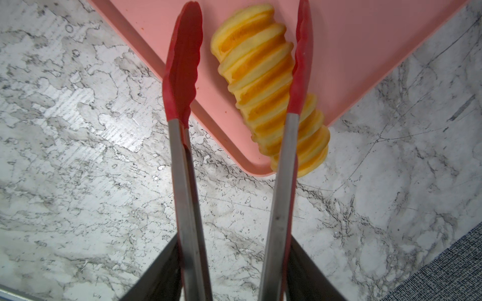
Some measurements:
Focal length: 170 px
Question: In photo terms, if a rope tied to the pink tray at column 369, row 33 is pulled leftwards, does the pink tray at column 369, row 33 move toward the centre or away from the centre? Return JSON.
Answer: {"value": "toward the centre"}

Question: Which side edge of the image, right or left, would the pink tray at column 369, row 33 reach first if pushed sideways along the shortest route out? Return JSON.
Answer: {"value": "right"}

